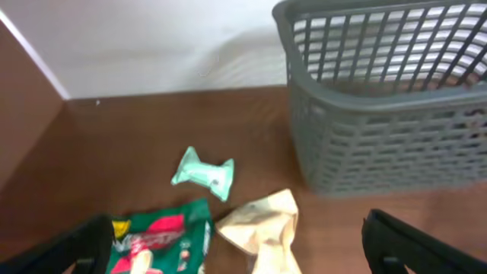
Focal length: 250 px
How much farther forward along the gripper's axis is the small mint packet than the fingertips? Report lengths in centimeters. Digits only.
33.1
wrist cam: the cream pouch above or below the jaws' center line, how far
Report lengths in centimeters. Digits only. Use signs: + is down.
+23.2
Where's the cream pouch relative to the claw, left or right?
right
